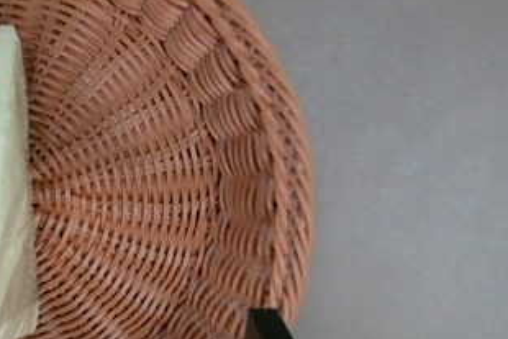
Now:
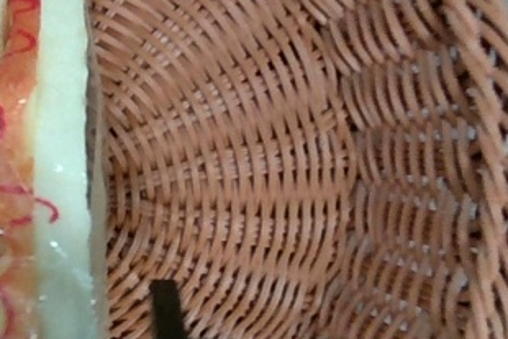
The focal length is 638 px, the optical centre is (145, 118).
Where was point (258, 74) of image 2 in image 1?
[144, 107]
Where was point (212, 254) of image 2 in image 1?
[121, 230]
